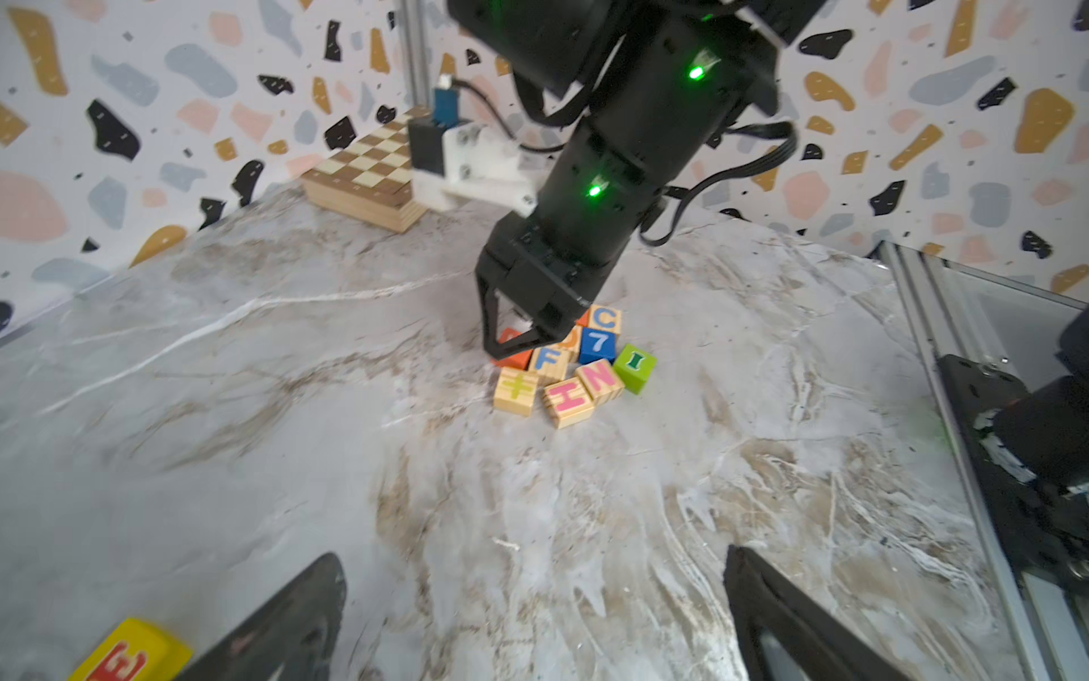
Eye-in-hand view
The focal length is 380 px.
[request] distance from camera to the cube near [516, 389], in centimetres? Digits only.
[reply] 29.3
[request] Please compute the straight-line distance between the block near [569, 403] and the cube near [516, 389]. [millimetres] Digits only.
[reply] 41
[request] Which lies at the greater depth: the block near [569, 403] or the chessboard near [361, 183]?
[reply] chessboard
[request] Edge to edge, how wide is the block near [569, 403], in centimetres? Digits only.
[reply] 3.4
